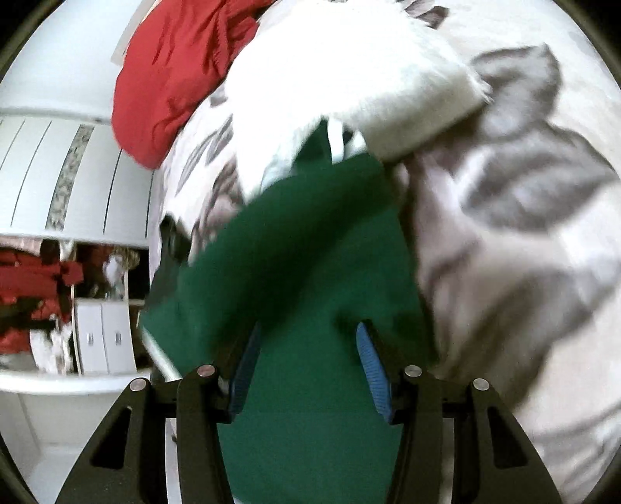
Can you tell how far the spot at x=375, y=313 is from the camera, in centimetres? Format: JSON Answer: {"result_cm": 13.6}
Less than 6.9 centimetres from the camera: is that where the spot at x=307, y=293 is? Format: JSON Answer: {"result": false}
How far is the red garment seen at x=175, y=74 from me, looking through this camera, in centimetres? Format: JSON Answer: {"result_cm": 49.4}
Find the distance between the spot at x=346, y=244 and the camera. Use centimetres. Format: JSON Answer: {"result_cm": 14.1}
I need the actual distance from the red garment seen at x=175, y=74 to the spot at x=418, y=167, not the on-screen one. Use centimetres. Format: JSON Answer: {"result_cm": 79.5}
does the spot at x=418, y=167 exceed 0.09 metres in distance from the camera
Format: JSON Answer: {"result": true}
